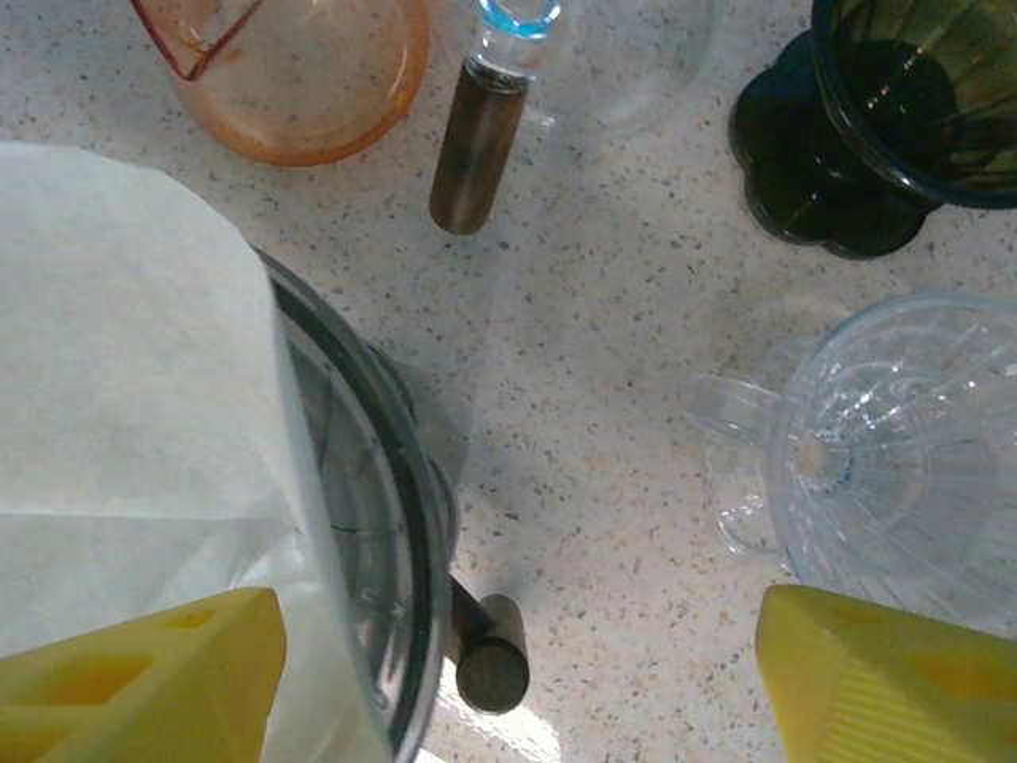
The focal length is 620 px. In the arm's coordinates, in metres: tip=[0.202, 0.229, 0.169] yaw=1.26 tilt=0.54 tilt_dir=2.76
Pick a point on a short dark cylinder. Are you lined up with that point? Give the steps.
Short dark cylinder: pixel (493, 670)
Going straight down, the gripper lands at: (501, 506)
Gap right in the picture: about -0.004 m
Gap up in the picture: about -0.032 m
Picture right, in the arm's axes = (cos(yaw), sin(yaw)) = (cos(1.26), sin(1.26)) = (0.306, 0.952)
Picture up, in the arm's axes = (-sin(yaw), cos(yaw)) = (-0.952, 0.306)
Move = gap right * picture right + gap up * picture up = -0.004 * (0.306, 0.952) + (-0.032) * (-0.952, 0.306) = (0.029, -0.014) m
Target = tip + move = (0.202, 0.229) + (0.029, -0.014) = (0.231, 0.215) m
Length of the move = sqrt(0.029^2 + (-0.014)^2) = 0.032 m
Lined up (within 0.02 m)? 0.032 >= 0.02, so no
